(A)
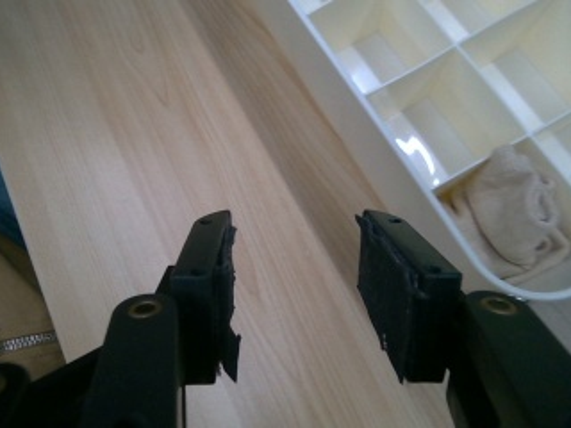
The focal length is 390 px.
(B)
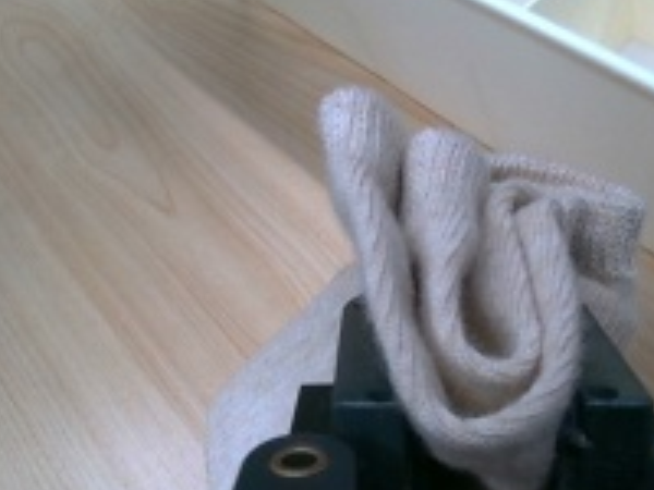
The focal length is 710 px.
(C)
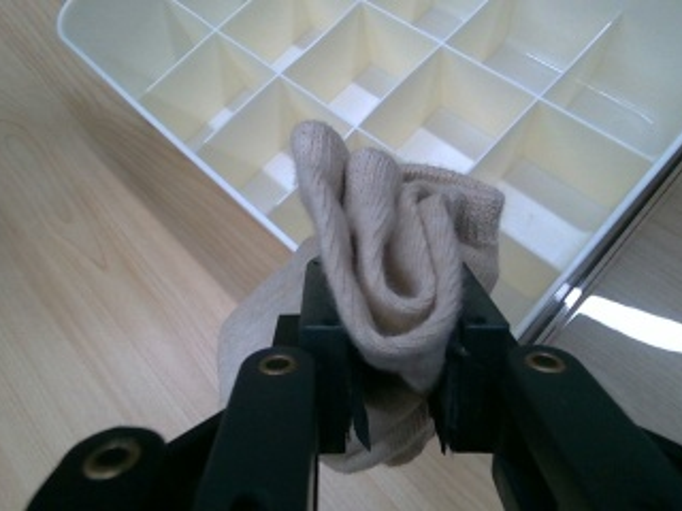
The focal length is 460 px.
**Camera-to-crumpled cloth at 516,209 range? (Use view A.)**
Roughly 18.3 centimetres.

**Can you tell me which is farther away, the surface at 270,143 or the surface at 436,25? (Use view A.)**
I'd go with the surface at 270,143.

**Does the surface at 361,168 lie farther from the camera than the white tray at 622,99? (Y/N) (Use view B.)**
N

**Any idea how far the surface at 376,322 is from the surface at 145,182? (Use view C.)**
They're about 26.9 centimetres apart.

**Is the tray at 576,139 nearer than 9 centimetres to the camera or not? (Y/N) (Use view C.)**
N

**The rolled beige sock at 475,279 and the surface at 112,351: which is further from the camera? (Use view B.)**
Looks like the surface at 112,351.

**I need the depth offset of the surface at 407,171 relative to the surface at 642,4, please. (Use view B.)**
My estimate is -13.2 centimetres.

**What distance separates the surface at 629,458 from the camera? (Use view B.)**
6.8 centimetres from the camera.

